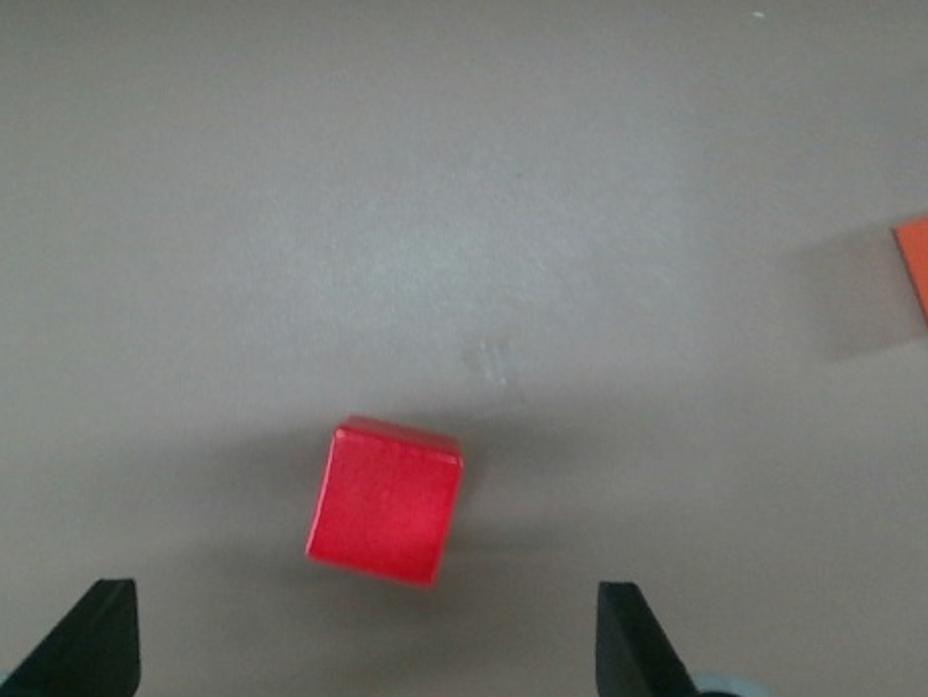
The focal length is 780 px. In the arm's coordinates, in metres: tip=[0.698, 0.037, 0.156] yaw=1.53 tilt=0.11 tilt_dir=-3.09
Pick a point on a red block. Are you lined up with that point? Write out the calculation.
Red block: at (393, 476)
Spot straight below the gripper: (395, 485)
Gap right in the image ≈ -0.001 m
Gap up in the image ≈ 0.003 m
Image right, in the arm's axes = (cos(yaw), sin(yaw)) = (cos(1.53), sin(1.53)) = (0.041, 0.999)
Image up, in the arm's axes = (-sin(yaw), cos(yaw)) = (-0.999, 0.041)
Move = gap right · image right + gap up · image up = -0.001 · (0.041, 0.999) + 0.003 · (-0.999, 0.041) = (-0.003, -0.001) m
Target = tip + move = (0.698, 0.037) + (-0.003, -0.001) = (0.695, 0.036) m
Length of the move = √((-0.003)² + (-0.001)²) = 0.003 m
Lined up (within 0.02 m)? 0.003 < 0.02, so yes
